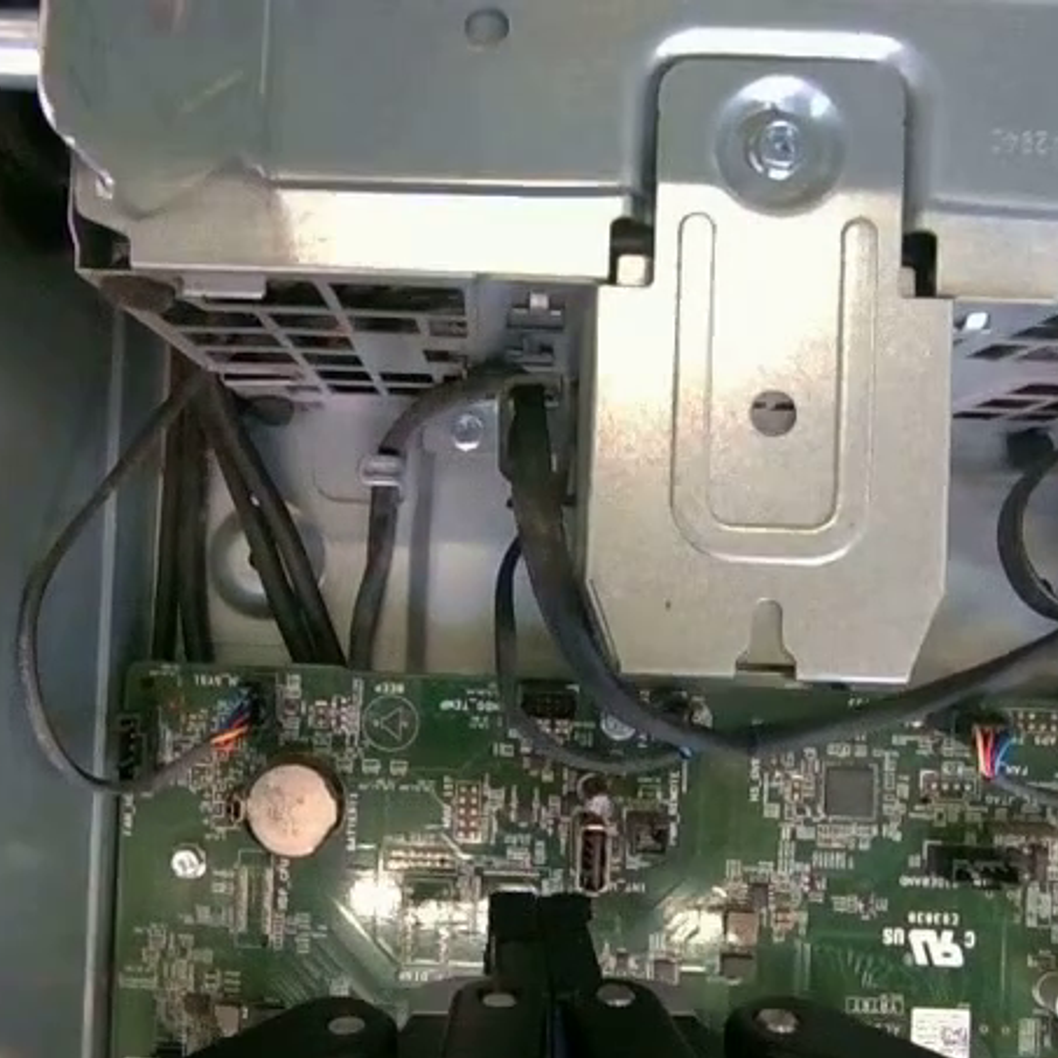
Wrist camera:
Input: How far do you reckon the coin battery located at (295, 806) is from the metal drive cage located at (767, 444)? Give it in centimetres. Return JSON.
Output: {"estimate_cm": 12.9}
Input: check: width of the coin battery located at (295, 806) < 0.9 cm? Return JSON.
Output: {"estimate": false}
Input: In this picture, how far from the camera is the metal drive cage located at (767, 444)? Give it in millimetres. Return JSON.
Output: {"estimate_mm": 124}
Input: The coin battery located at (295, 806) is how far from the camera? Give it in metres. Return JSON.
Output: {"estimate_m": 0.200}
